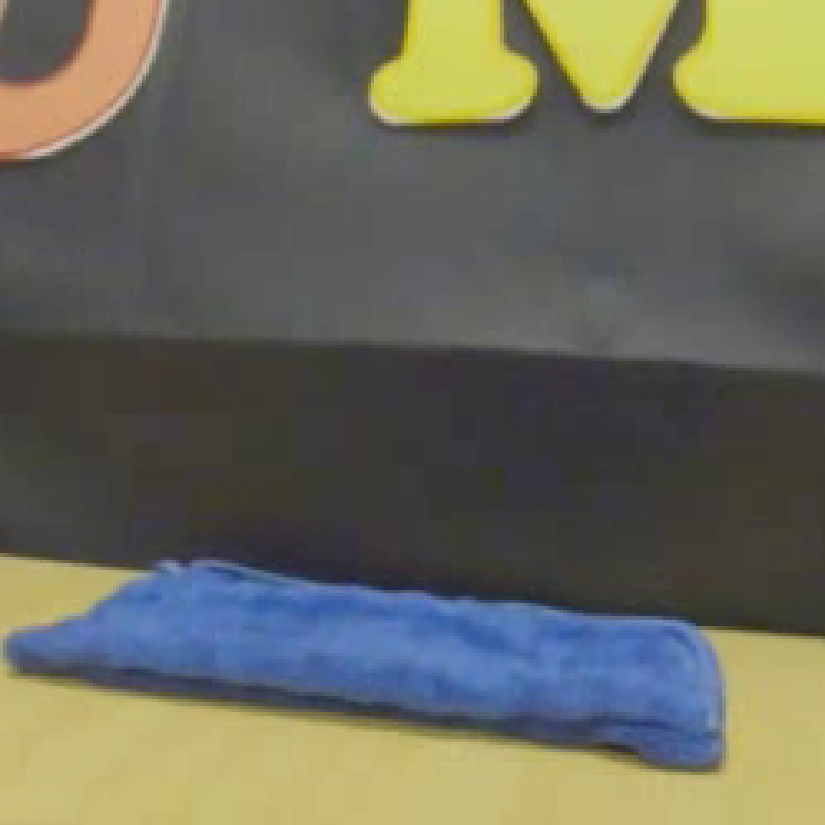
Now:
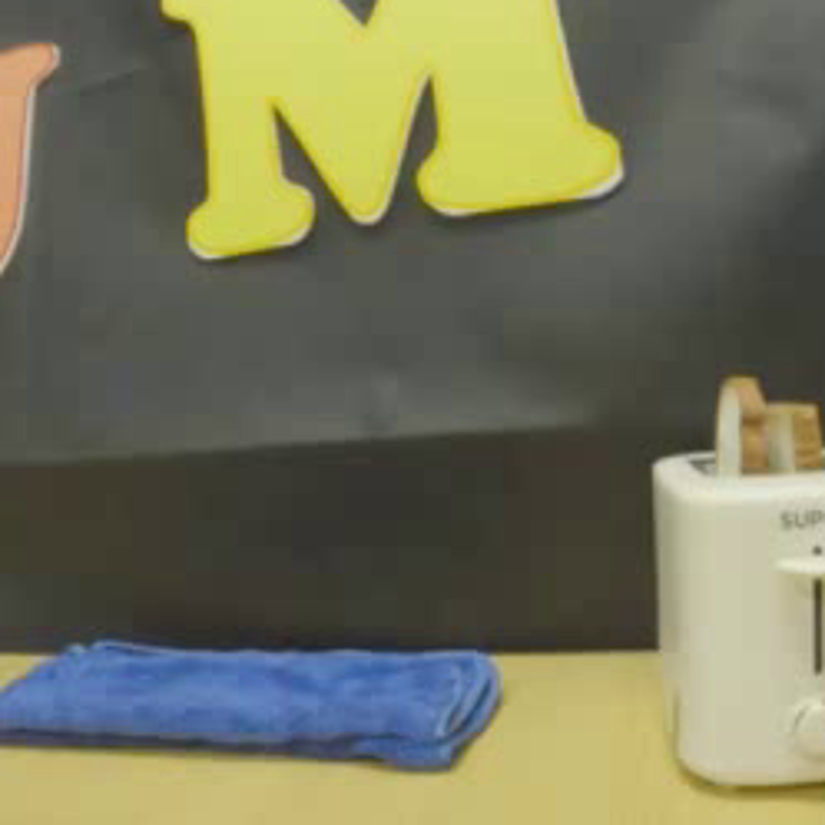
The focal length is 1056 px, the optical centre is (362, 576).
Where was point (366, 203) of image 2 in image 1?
[604, 88]
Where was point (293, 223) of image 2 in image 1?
[508, 97]
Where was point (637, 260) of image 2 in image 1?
out of view
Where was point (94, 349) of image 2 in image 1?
[227, 211]
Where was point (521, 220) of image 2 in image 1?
[791, 137]
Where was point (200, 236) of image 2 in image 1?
[385, 97]
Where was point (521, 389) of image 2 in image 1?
[771, 325]
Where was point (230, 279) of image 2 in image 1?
[416, 152]
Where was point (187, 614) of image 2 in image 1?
[302, 540]
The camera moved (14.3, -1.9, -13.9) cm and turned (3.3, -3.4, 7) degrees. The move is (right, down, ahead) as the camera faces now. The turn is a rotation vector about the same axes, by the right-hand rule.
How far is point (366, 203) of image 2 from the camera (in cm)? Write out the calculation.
Same point in image 1: (604, 88)
Lens distortion: too large to triangulate
Depth ≈ 73.6 cm
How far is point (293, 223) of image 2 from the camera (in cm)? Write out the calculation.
Same point in image 1: (508, 97)
Lens distortion: too large to triangulate
Depth ≈ 76.6 cm
